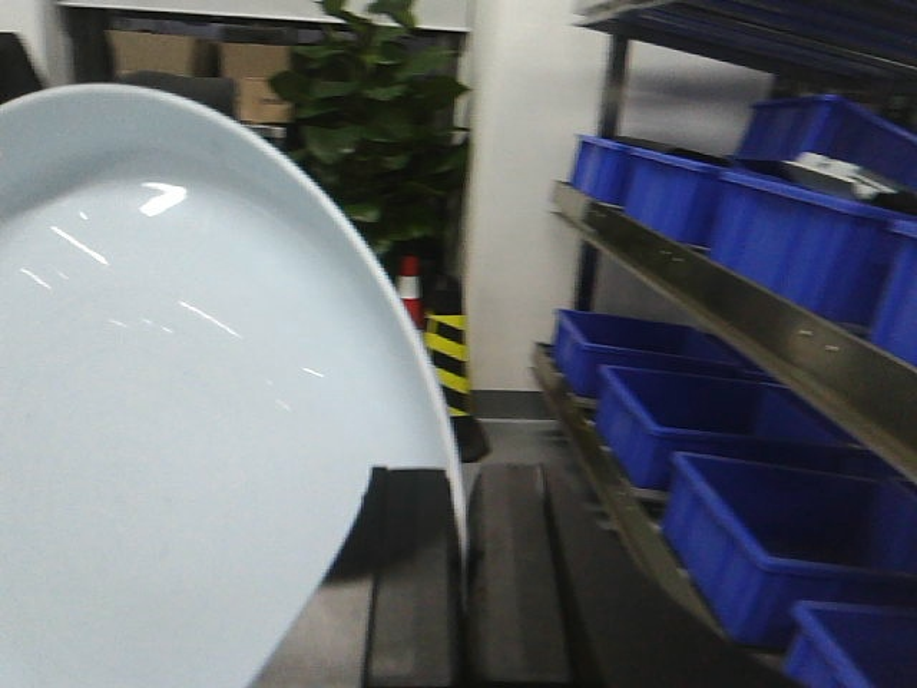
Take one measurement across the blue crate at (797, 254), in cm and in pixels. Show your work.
Actual span ~ 15.1 cm
Endpoints: (786, 297), (815, 192)
Span in pixels = sqrt((815 - 786)**2 + (297 - 192)**2) = 109 px
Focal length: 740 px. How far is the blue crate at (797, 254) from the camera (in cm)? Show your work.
Distance from the camera = focal length * actual span / span in pixels = 740 * 15.1 / 109 = 102.5 cm
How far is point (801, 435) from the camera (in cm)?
177.6
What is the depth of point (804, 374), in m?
0.996
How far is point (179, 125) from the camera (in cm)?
15.7
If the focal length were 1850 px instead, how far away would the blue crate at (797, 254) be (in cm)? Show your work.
Distance from the camera = focal length * actual span / span in pixels = 1850 * 15.1 / 109 = 256.3 cm
